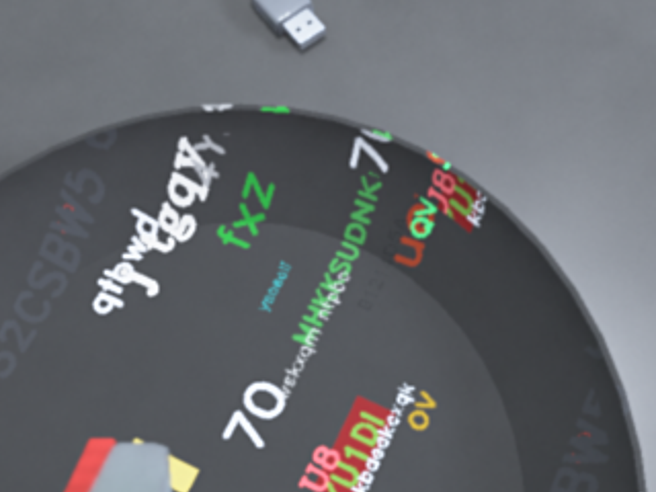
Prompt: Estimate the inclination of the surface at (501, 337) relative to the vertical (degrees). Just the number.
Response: 52

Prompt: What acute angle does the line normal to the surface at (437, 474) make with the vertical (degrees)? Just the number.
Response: 0

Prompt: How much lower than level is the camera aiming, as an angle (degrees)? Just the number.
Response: 67

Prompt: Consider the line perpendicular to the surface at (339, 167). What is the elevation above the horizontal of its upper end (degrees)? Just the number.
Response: 45

